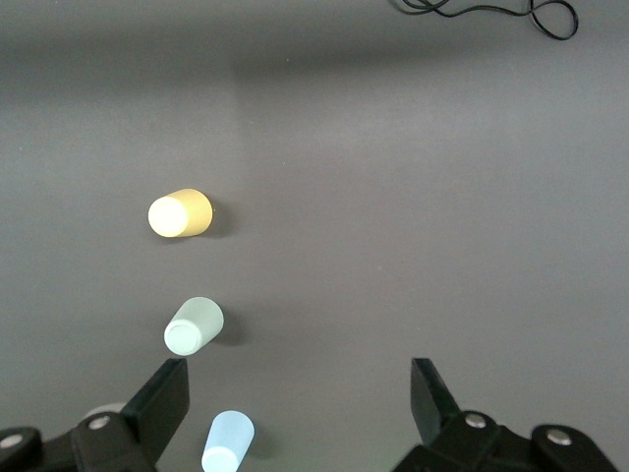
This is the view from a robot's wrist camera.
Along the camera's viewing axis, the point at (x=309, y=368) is 651 mm out.
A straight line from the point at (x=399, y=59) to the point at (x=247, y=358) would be 542 mm long.
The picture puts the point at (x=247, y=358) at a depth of 650 mm.
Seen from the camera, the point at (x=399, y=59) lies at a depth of 575 mm.
